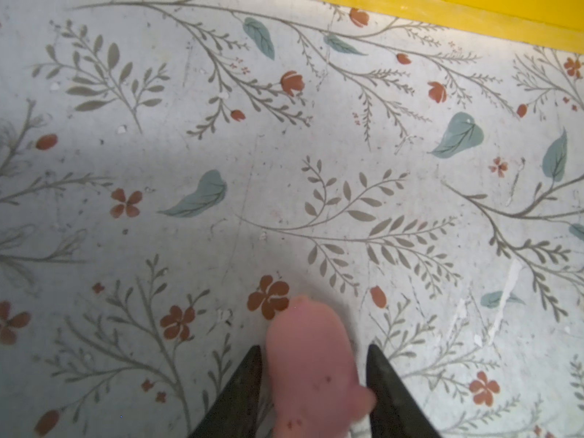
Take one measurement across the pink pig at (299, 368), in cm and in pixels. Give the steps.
True span: about 2.9 cm
Edge pixels: (269, 371), (355, 364)
Span in pixels = sqrt((355 - 269)^2 + (371 - 364)^2) = 86 px
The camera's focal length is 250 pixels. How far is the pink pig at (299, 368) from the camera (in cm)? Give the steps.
Depth = focal length * true span / span in pixels = 250 * 2.9 / 86 = 8.4 cm
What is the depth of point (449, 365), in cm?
11.0
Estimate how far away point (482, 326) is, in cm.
11.6
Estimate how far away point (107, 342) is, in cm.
9.1
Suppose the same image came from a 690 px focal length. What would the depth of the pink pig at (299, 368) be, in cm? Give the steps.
Depth = focal length * true span / span in pixels = 690 * 2.9 / 86 = 23.3 cm
